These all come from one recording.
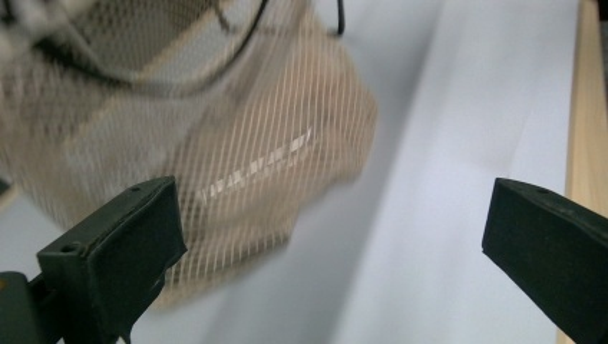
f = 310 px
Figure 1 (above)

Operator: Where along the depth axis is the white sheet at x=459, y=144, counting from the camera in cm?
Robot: 27.4
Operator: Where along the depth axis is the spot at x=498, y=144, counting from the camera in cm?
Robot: 26.5
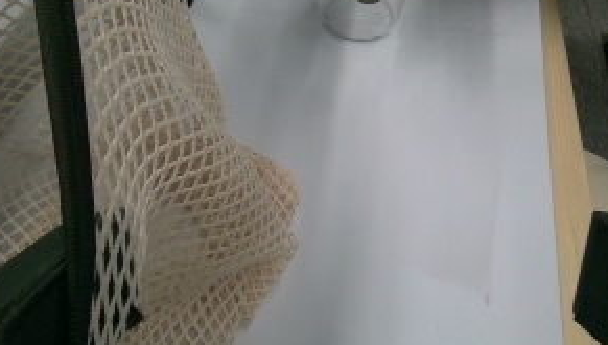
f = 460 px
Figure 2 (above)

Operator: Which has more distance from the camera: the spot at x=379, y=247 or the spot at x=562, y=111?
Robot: spot at x=562, y=111
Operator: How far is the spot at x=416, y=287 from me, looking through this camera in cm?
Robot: 22.5
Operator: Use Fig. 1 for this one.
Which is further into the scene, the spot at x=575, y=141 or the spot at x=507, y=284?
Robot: spot at x=575, y=141
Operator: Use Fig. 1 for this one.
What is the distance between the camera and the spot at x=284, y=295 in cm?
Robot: 22.3
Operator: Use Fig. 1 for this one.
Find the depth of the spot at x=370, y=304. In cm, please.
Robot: 20.8
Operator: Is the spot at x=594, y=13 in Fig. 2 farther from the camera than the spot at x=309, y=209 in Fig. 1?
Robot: yes
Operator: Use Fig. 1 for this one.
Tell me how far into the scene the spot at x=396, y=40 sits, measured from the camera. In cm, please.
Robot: 38.7
